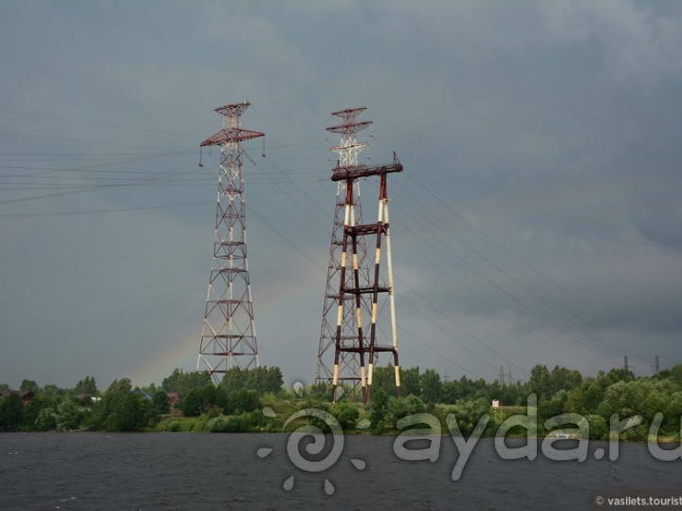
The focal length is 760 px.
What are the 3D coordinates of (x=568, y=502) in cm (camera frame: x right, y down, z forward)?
(2008, 2191, 6750)

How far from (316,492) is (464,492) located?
14.5 m

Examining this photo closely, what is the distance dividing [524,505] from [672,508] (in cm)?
1233

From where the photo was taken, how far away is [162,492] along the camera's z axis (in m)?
74.4

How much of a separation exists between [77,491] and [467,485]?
1557 inches

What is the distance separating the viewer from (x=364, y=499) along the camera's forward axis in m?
71.1

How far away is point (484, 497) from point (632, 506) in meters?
17.6

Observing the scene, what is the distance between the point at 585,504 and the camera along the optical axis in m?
66.4

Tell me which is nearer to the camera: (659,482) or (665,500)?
(665,500)

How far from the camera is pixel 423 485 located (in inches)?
3125

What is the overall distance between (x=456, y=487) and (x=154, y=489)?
101 ft

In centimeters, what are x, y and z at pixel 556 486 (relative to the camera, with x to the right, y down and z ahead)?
(2197, 2371, 7809)

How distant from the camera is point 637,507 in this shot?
56.3 m

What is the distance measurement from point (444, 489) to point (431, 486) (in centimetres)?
251

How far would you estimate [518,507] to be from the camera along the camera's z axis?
65.3 m

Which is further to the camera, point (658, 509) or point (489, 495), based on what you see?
point (489, 495)

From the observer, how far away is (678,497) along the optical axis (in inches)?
2540

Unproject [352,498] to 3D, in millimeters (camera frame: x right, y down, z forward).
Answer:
(1065, 22936, 71690)

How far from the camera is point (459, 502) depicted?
67.9 metres

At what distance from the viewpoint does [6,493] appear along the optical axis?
243 ft

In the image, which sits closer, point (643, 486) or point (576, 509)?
point (576, 509)
